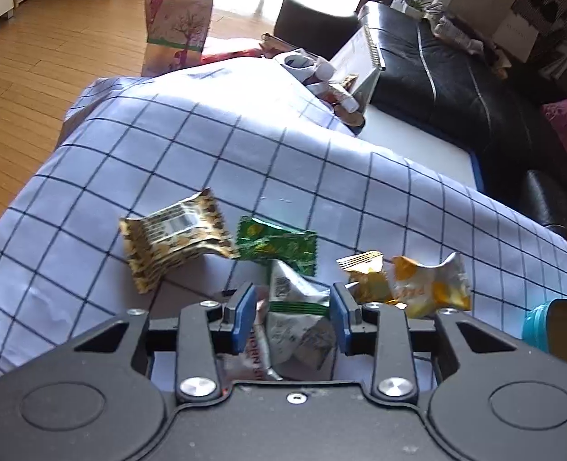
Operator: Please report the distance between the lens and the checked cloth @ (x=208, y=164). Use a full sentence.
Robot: The checked cloth @ (x=208, y=164) is at a depth of 0.257 m.
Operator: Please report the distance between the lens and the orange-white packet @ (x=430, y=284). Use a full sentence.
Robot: The orange-white packet @ (x=430, y=284) is at a depth of 0.239 m.
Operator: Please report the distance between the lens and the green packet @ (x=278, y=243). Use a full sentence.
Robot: The green packet @ (x=278, y=243) is at a depth of 0.228 m.
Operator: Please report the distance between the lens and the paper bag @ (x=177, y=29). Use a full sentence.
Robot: The paper bag @ (x=177, y=29) is at a depth of 0.576 m.
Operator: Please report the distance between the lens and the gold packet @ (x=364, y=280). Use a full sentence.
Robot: The gold packet @ (x=364, y=280) is at a depth of 0.233 m.
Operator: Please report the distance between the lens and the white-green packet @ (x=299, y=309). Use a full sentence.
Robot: The white-green packet @ (x=299, y=309) is at a depth of 0.194 m.
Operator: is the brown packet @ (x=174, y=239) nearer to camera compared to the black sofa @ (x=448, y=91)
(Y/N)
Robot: Y
